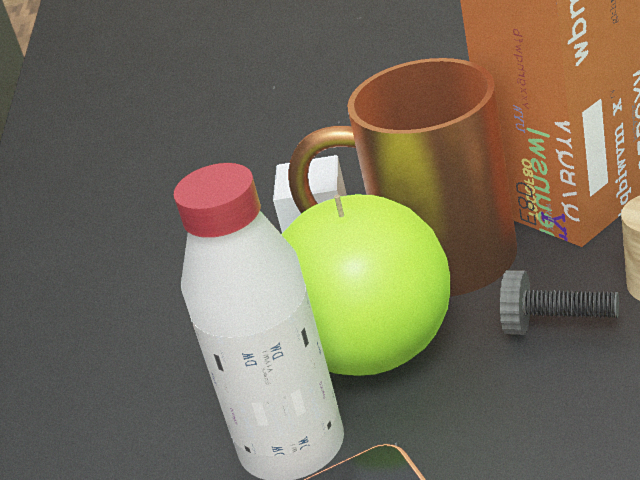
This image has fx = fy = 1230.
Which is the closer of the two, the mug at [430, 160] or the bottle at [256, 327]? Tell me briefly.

The bottle, it seems.

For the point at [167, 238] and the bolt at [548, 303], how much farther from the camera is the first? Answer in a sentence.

I'd say 5.4 inches.

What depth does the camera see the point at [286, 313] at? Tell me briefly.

Depth: 18.4 inches.

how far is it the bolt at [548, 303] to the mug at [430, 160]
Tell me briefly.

About 3.2 inches apart.

